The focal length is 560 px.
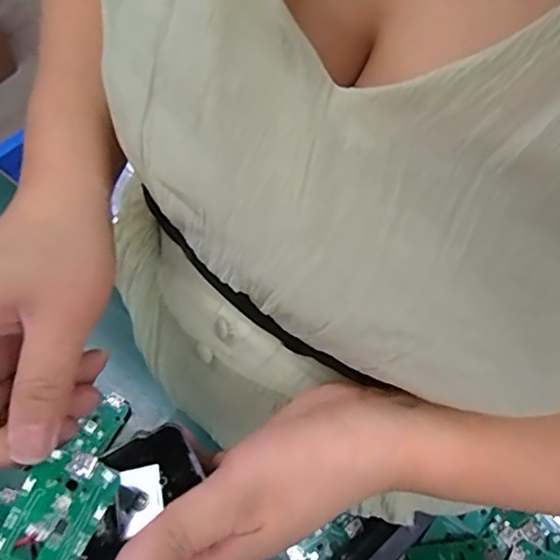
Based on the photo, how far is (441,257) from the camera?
0.15 m

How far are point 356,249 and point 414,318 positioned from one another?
0.089 ft

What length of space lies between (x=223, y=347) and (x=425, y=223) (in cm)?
16.0

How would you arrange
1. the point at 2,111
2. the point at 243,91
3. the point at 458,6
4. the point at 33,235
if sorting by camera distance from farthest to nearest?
the point at 2,111, the point at 33,235, the point at 243,91, the point at 458,6

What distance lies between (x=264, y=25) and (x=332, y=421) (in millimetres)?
135

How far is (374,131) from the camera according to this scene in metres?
0.15

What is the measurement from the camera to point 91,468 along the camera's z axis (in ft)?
0.71

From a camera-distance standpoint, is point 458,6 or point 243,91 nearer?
point 458,6

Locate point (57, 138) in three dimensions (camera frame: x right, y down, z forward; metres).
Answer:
(-0.093, -0.060, 0.243)

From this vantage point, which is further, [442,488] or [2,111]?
[2,111]

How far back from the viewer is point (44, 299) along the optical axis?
21.1cm

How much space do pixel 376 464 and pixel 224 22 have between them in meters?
0.15

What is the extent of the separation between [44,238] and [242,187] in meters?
0.09

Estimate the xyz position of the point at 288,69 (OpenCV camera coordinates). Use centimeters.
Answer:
(0.2, -5.7, 15.2)

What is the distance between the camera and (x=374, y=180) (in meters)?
0.15

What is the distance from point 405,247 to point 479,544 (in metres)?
0.32

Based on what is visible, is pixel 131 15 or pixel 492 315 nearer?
pixel 492 315

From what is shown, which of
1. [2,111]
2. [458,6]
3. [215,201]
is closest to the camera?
[458,6]

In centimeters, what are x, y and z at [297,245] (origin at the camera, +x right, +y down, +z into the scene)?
(0.5, -1.1, 17.2)

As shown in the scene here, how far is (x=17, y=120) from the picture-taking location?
1498mm

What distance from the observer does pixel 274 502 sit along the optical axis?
0.640ft

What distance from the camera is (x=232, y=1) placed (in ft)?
0.48

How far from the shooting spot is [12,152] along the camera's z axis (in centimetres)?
82.3
